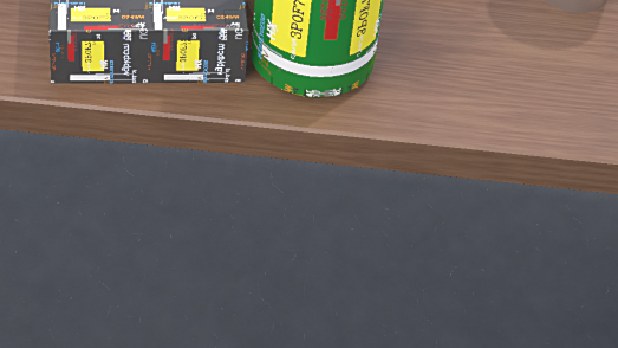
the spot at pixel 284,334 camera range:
2.02 meters
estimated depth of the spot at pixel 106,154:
2.24 meters
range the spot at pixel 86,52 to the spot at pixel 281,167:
1.30 meters
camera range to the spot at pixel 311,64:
0.95 meters
